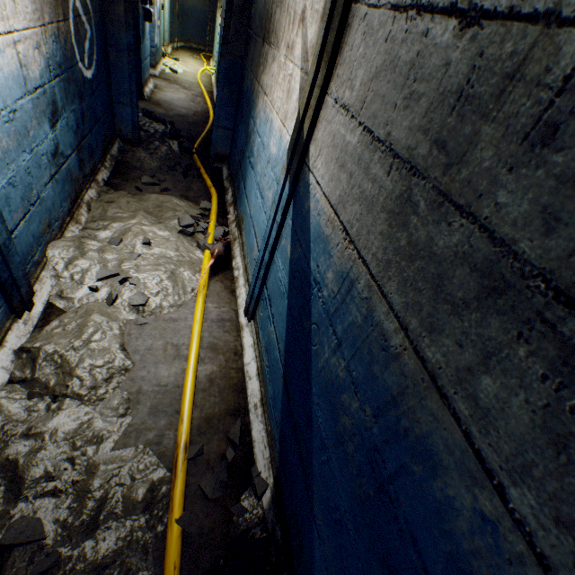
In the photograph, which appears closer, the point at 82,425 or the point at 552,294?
the point at 552,294

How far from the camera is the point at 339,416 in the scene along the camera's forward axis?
1.13 meters

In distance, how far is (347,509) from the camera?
1.04 meters

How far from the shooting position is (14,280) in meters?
1.90

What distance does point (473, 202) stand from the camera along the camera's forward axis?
653mm

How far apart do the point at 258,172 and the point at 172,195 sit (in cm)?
177

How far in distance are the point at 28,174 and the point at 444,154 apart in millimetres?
2675

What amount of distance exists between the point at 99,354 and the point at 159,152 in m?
3.87

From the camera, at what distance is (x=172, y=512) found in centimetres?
157

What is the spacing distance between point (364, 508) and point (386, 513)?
124 mm

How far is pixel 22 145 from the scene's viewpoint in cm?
198

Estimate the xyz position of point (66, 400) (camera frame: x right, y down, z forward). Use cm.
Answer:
(-140, 71, 182)

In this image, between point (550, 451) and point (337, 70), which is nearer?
point (550, 451)

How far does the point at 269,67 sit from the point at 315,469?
3.09m

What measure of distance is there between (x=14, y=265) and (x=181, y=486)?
175 cm

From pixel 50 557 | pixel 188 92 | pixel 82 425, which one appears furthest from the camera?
pixel 188 92

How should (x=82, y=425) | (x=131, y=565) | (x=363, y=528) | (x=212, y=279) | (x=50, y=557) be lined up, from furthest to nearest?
(x=212, y=279) → (x=82, y=425) → (x=131, y=565) → (x=50, y=557) → (x=363, y=528)

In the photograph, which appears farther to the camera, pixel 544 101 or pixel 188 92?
pixel 188 92

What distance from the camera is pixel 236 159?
4.08 m

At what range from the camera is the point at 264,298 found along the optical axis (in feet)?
7.41

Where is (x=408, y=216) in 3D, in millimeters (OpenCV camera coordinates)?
(355, -210, 844)

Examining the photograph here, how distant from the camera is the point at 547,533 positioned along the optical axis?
19.3 inches

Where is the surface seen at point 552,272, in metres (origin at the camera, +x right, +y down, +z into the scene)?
(0.47, -0.03, 0.51)
